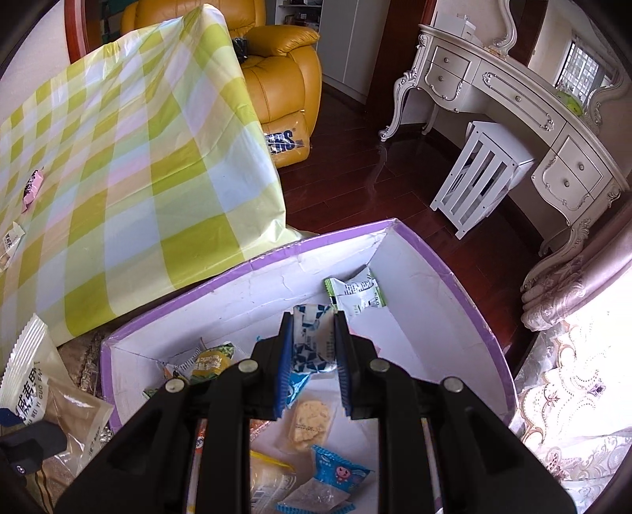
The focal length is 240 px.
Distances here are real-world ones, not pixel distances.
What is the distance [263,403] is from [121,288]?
14.8 centimetres

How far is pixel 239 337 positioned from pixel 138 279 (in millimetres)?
144

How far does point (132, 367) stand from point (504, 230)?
1.60 m

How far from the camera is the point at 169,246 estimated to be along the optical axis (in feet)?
0.52

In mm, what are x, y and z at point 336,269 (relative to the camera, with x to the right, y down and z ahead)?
(23, 9, 267)

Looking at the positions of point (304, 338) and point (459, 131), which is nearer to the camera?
point (304, 338)

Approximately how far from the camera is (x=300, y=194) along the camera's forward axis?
1.03 m

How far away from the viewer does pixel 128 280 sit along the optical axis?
0.14 m

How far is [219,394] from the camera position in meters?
0.06

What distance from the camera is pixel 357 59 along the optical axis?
52.87 inches

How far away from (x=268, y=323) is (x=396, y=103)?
4.432 ft

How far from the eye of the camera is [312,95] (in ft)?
2.82

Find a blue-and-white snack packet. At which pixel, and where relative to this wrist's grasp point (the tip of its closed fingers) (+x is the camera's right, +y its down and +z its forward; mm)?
(314, 340), offset (-1, 2, -16)

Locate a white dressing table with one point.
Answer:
(514, 103)

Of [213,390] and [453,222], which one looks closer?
[213,390]

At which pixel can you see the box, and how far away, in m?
[431, 300], 0.231 m

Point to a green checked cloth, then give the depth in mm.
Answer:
[119,158], 206 mm

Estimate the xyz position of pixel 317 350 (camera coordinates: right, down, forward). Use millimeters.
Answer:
(1, 43, 111)

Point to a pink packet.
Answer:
(32,190)

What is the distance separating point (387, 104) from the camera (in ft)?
4.08

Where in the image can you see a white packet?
[10, 241]

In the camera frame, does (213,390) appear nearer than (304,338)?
Yes

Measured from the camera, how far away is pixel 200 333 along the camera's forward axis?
0.23 metres
